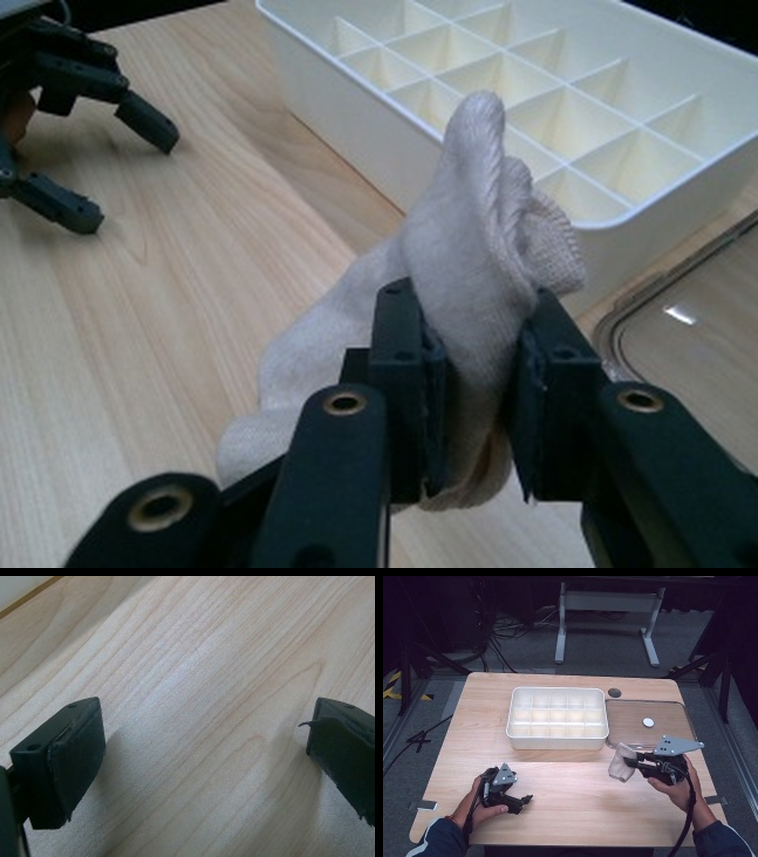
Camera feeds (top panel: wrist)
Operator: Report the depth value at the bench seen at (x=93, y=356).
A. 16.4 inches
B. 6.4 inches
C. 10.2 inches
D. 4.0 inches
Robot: C.
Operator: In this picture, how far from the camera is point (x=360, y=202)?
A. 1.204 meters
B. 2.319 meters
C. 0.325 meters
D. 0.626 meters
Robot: C.
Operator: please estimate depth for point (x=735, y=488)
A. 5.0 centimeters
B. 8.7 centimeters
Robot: A.
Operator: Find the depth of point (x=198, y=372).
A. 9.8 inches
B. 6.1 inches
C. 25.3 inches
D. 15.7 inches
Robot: A.
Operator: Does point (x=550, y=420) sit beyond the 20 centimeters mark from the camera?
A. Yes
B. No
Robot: B.
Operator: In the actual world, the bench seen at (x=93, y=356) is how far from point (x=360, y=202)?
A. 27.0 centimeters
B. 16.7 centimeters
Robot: B.
